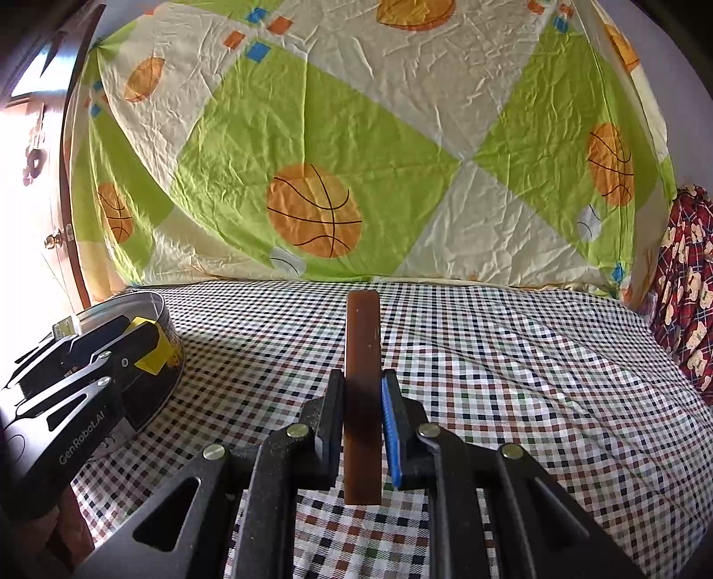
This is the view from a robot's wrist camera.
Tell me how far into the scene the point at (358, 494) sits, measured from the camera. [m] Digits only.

0.092

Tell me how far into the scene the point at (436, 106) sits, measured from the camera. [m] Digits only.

0.311

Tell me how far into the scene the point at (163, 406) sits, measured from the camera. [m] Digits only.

0.204

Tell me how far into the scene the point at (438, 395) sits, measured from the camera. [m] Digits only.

0.228

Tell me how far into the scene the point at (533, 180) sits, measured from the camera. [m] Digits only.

0.335

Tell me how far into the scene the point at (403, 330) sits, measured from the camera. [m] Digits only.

0.327

